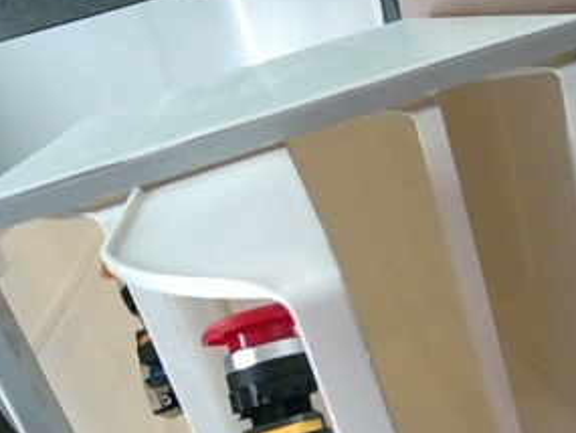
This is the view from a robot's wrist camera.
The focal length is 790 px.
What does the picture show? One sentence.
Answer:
A tilted close-up of a white plastic structure with beige recesses, with a red-topped part on a black base partly visible behind its curved edge.
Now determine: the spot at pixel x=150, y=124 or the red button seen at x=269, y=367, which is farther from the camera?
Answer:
The spot at pixel x=150, y=124.
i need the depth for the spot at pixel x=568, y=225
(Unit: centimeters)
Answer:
38.3 cm.
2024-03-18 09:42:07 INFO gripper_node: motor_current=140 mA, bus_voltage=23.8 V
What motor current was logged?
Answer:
140 mA
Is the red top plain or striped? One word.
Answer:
Plain
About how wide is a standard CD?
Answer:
About 12 cm
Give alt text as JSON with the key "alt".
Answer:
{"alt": "Tilted view of a white plastic frame with beige recesses and a red-topped part with a black base inside"}
